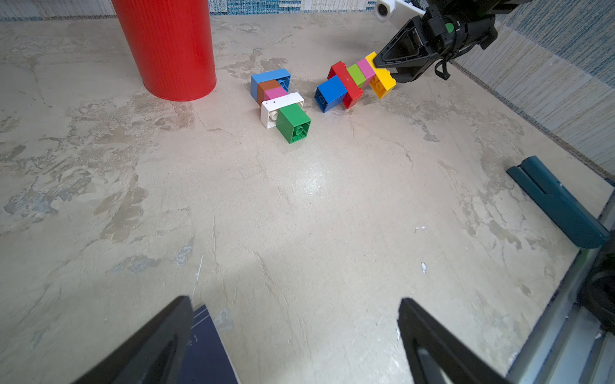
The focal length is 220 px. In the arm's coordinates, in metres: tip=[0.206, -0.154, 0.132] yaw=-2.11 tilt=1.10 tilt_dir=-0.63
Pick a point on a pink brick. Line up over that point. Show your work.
Pink brick: at (364, 66)
Where the gripper would land: (272, 329)
Gap right in the image ≈ 0.123 m
Gap up in the image ≈ 0.347 m
Image right, in the arm's axes = (cos(yaw), sin(yaw)) = (cos(-2.11), sin(-2.11)) = (-0.513, -0.858)
Image up, in the arm's axes = (-sin(yaw), cos(yaw)) = (0.858, -0.513)
Move = gap right × image right + gap up × image up = 0.123 × (-0.513, -0.858) + 0.347 × (0.858, -0.513) = (0.235, -0.284) m
New position = tip + move = (0.206, -0.154) + (0.235, -0.284) = (0.441, -0.438) m
Length of the move = √(0.235² + (-0.284)²) = 0.369 m
Already lined up (within 0.02 m)? 0.369 ≥ 0.02, so no
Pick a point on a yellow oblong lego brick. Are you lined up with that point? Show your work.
Yellow oblong lego brick: at (383, 83)
Where the gripper would land: (272, 329)
Gap right in the image ≈ 0.159 m
Gap up in the image ≈ 0.329 m
Image right, in the arm's axes = (cos(yaw), sin(yaw)) = (cos(-2.11), sin(-2.11)) = (-0.513, -0.858)
Image up, in the arm's axes = (-sin(yaw), cos(yaw)) = (0.858, -0.513)
Move = gap right × image right + gap up × image up = 0.159 × (-0.513, -0.858) + 0.329 × (0.858, -0.513) = (0.201, -0.305) m
New position = tip + move = (0.206, -0.154) + (0.201, -0.305) = (0.407, -0.459) m
Length of the move = √(0.201² + (-0.305)²) = 0.365 m
Lined up (within 0.02 m)? 0.365 ≥ 0.02, so no
